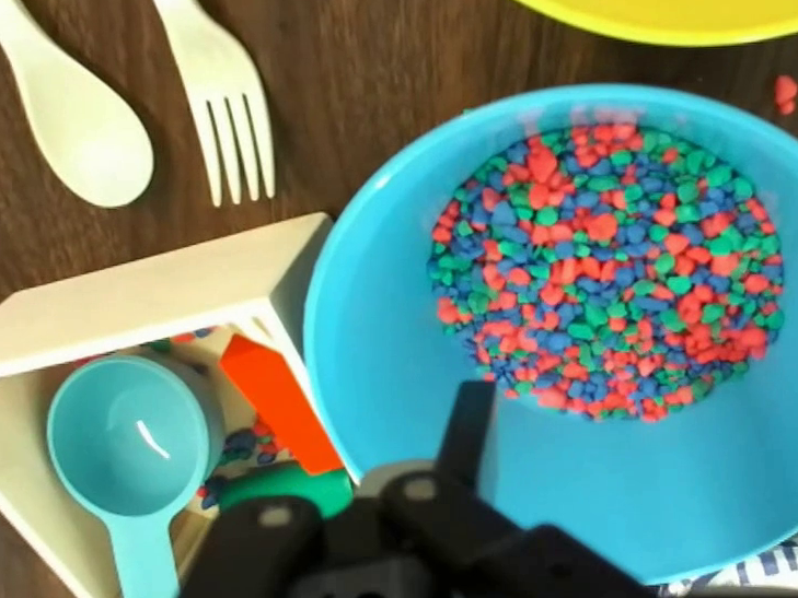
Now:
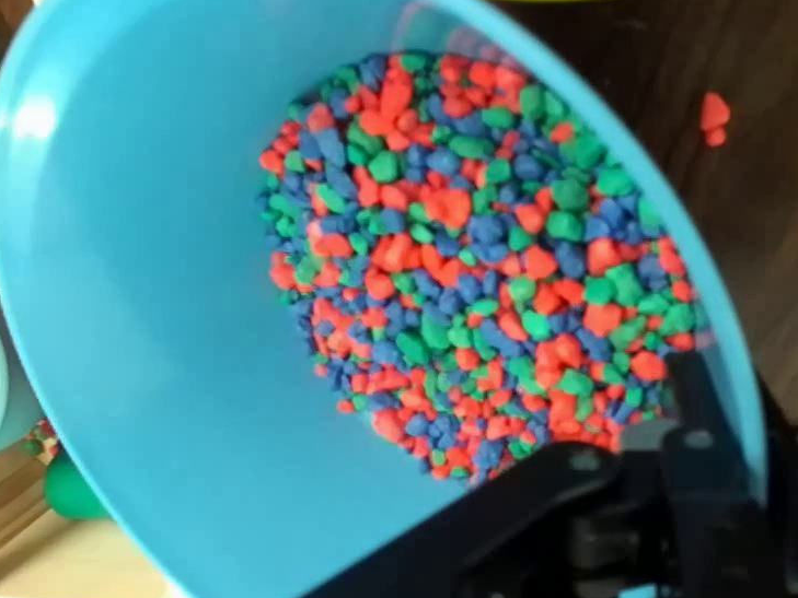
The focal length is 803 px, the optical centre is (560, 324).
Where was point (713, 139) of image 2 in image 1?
[785, 109]
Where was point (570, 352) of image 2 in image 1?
[706, 293]
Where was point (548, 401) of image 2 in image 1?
[687, 334]
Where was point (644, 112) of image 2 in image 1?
[730, 98]
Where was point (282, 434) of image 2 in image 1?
hidden
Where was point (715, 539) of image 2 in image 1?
on the gripper
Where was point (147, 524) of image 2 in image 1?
hidden
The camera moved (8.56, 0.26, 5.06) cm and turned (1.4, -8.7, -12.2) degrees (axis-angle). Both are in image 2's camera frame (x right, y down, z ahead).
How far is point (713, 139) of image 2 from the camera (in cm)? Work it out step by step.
Same point in image 1: (785, 109)
Lens distortion: small
With the camera's turn undone = (785, 109) rotated by (-1.4, 8.7, 12.2) degrees = (963, 186)
Disparity in x = 963 - 713 = 250 px
Pixels from centre = 963 - 560 = 403 px
Depth = (focal length * move right - pixels from centre * move ahead) / disparity = (803 * 8.56 - 403 * 5.06) / 250 = (6873.68 - 2039.18) / 250 = 4834.5 / 250 = 19.3 cm
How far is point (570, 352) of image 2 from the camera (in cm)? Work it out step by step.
Same point in image 1: (706, 293)
Lens distortion: small
With the camera's turn undone = (706, 293) rotated by (-1.4, 8.7, 12.2) degrees = (837, 358)
Disparity in x = 837 - 570 = 267 px
Pixels from centre = 837 - 560 = 277 px
Depth = (focal length * move right - pixels from centre * move ahead) / disparity = (803 * 8.56 - 277 * 5.06) / 267 = (6873.68 - 1401.62) / 267 = 5472.06 / 267 = 20.5 cm
